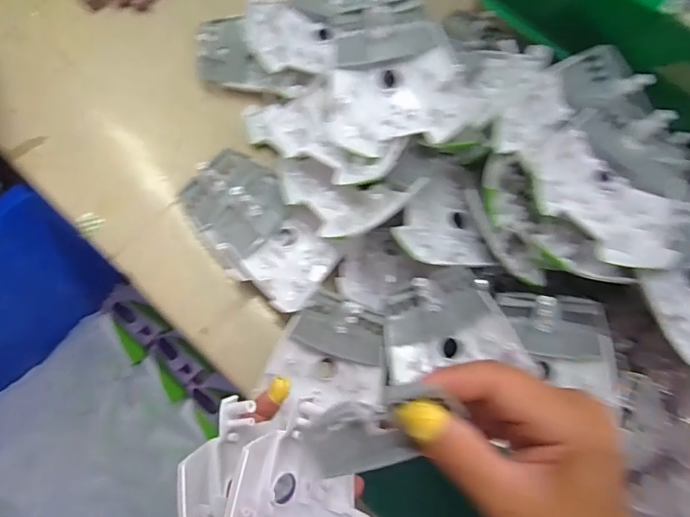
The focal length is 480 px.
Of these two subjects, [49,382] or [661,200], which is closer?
[661,200]

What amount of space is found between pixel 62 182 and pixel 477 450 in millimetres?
402

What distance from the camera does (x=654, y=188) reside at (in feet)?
1.109

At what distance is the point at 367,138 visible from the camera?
349 millimetres

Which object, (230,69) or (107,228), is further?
(230,69)

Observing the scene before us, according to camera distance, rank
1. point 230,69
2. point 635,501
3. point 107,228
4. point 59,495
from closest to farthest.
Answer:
point 635,501 → point 107,228 → point 230,69 → point 59,495

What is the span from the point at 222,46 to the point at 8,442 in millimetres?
584

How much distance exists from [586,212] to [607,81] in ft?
0.342

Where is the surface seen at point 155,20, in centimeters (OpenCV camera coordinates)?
(-19.2, -24.1, 47.6)

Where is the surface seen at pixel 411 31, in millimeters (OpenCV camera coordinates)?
(48, -166, 353)

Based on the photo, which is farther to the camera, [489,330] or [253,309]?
[253,309]

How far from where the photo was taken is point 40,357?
64.1cm

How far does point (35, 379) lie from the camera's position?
63.8cm

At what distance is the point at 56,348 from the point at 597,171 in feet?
2.271

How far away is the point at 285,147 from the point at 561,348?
25.2 cm

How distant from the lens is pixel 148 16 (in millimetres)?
475

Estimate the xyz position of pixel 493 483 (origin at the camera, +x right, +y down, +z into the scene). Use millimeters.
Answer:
(63, 96, 204)

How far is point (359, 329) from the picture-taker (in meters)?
0.377

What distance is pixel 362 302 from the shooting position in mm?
389

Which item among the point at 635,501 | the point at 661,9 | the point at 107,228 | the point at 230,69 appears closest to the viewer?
the point at 661,9

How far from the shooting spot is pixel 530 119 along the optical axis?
334 mm

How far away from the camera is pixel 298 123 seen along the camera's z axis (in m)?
0.369

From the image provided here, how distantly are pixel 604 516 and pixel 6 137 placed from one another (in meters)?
0.513
